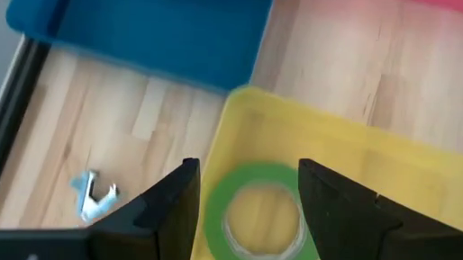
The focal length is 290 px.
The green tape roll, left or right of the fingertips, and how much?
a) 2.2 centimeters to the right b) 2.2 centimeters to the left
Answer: a
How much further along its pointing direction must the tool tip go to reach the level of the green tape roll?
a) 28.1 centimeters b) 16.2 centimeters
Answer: b
